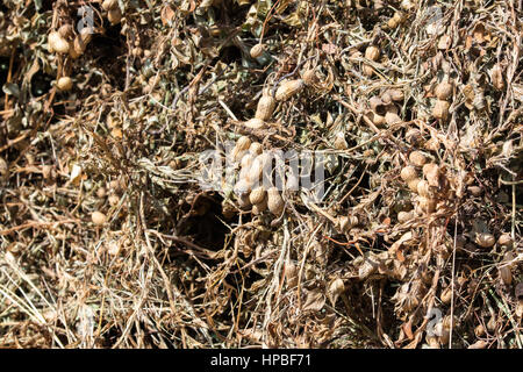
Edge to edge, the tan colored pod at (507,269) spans 13 millimetres.
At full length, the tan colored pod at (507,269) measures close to 31 millimetres.
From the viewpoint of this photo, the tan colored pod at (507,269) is 1025 millimetres away.
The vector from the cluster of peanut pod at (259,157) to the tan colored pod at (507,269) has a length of 267 millimetres.
